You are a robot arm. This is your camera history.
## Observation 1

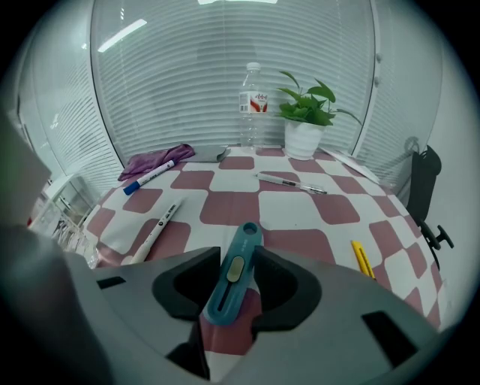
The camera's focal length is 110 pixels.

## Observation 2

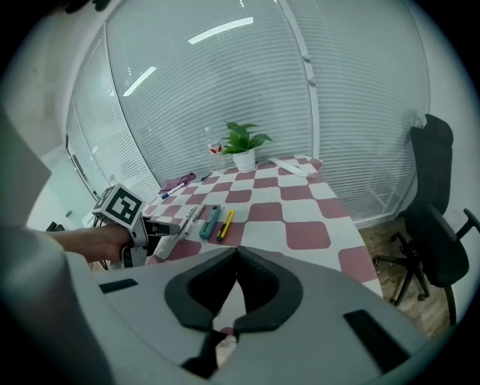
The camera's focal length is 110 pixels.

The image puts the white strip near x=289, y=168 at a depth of 41.6 centimetres.
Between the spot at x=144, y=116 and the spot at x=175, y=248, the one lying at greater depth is the spot at x=144, y=116.
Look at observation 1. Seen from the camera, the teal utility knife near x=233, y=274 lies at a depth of 8.7 centimetres.
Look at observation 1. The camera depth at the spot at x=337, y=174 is 23.0 centimetres.
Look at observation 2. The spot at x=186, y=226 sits 31.4 centimetres from the camera.
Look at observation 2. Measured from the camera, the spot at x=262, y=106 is 44.6 centimetres away.
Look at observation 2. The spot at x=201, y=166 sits 69.1 centimetres from the camera.
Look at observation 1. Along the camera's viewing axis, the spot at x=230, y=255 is 9.9 centimetres out.
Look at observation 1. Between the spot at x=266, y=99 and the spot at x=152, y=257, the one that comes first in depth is the spot at x=152, y=257.
